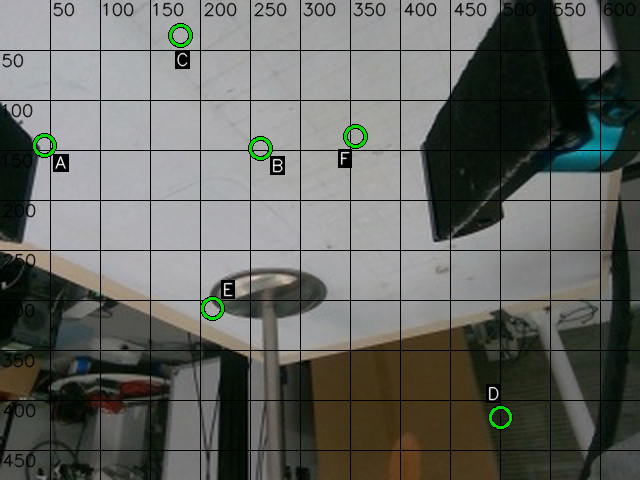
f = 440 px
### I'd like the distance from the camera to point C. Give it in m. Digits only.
0.246

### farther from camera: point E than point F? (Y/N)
Y

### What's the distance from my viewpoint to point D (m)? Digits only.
2.425

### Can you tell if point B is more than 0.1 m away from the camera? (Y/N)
Y

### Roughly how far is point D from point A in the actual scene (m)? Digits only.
2.630

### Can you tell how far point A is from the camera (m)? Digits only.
0.302

